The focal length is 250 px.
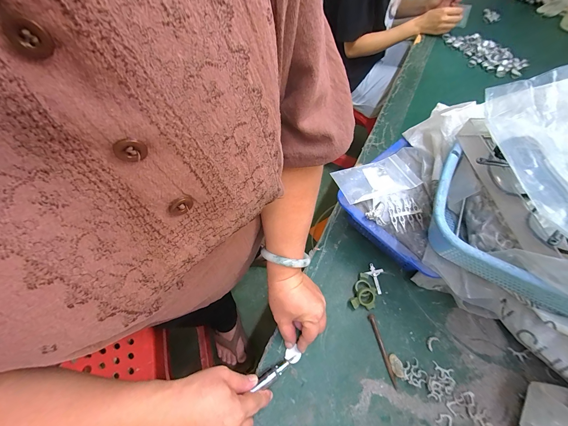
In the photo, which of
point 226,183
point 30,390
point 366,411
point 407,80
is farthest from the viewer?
point 407,80

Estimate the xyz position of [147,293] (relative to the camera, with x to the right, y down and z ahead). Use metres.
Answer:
(-0.080, 0.047, 0.148)

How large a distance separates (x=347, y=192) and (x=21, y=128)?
359mm

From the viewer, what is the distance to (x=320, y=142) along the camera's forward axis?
0.749ft

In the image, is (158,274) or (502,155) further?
(502,155)

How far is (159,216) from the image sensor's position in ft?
0.428

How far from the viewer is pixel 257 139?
0.482 ft

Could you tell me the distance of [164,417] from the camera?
24.2 cm

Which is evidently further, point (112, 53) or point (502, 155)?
point (502, 155)

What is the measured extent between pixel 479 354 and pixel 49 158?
511 millimetres

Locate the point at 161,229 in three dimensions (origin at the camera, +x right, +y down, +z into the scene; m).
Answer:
(-0.065, 0.009, 0.135)

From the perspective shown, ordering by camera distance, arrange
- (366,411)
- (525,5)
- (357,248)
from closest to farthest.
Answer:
(366,411), (357,248), (525,5)

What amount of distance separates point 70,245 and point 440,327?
17.95 inches

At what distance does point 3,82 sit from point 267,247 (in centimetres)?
27.0

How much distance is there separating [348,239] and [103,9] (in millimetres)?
427

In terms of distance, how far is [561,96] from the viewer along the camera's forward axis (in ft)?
1.058

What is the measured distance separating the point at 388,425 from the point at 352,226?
11.17 inches

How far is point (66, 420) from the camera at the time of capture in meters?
0.209

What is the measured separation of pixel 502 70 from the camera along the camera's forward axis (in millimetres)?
727

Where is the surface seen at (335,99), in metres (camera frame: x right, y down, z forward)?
(0.049, -0.109, 0.245)

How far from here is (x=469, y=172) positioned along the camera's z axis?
0.336 meters

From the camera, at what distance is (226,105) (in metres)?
0.124
